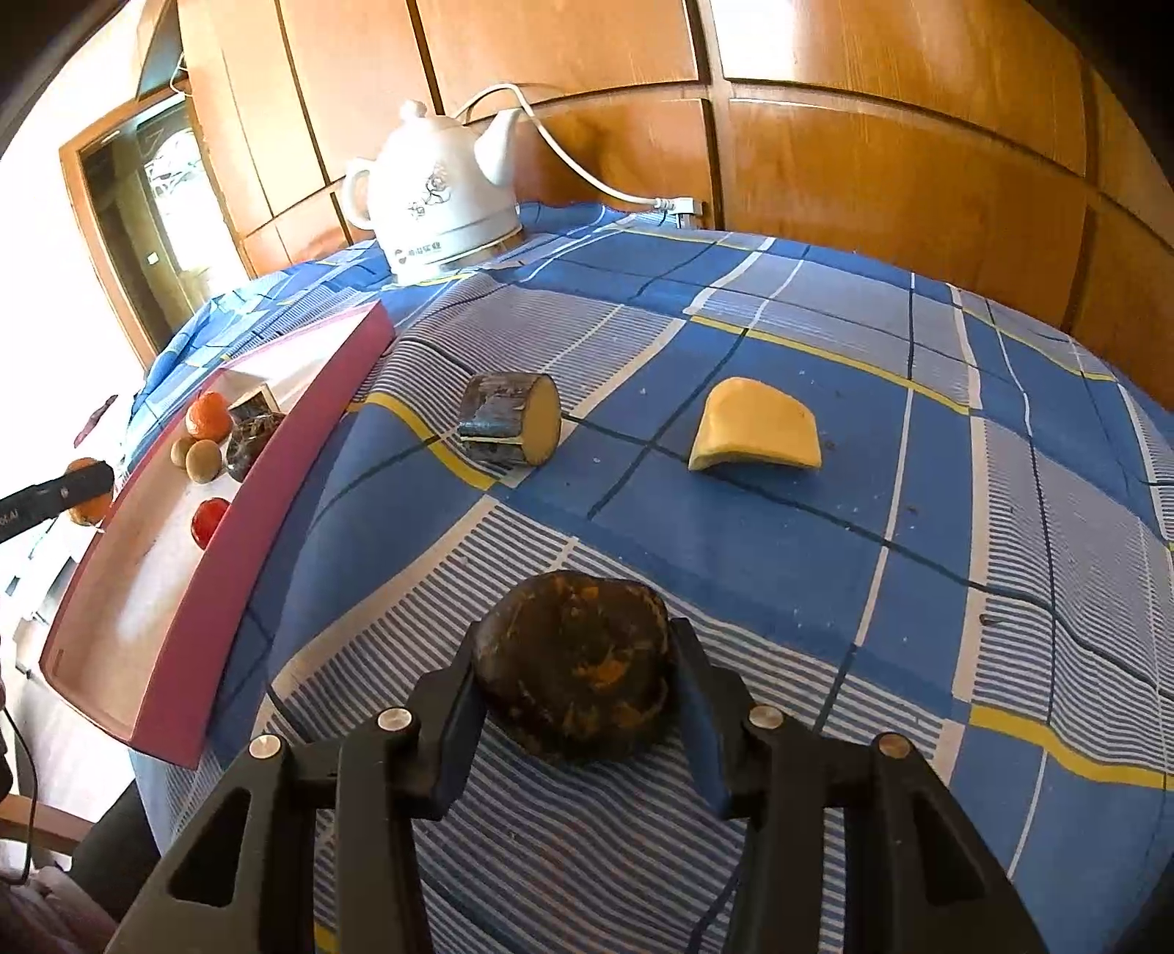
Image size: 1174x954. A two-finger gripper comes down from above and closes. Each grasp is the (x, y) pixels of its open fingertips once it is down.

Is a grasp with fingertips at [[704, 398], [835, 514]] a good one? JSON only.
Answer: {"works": true}

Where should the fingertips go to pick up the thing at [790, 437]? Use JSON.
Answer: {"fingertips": [[650, 440], [848, 453]]}

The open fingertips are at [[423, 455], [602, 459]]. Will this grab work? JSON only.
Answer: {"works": true}

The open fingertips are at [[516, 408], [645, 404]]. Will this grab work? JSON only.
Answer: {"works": false, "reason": "slips"}

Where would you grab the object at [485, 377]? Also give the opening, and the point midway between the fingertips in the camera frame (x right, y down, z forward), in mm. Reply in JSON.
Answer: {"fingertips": [[442, 459], [594, 415]], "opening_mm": 62, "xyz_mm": [-24, -29, 173]}

